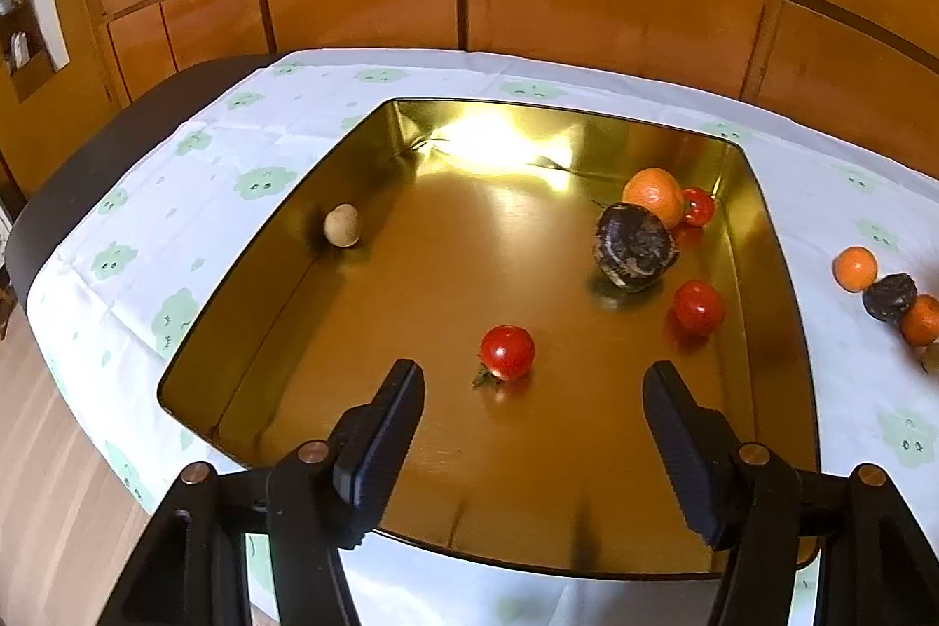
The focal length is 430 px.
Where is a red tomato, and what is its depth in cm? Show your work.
Pixel: (508, 351)
Edge pixels: (503, 381), (511, 325)
Span in the image = √((511 - 503)² + (381 - 325)²) = 57 px
Actual span ≈ 2.6 cm
Distance = focal length × actual span / span in the image = 430 × 2.6 / 57 = 19.6 cm
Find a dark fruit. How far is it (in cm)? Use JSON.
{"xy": [635, 246], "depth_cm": 23.4}
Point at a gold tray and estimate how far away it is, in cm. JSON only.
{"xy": [774, 258], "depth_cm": 20.8}
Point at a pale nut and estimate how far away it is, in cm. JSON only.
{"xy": [341, 225], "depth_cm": 25.1}
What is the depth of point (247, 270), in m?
0.192
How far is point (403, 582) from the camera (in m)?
0.135
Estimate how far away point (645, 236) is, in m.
0.237
